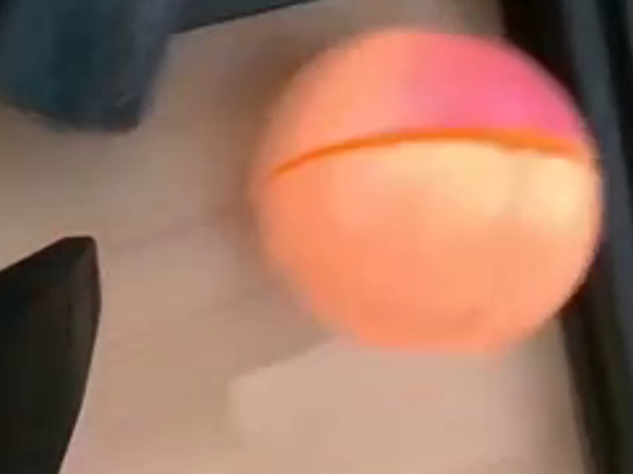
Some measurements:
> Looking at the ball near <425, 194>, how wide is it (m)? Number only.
0.052
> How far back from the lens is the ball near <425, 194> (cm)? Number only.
11.6
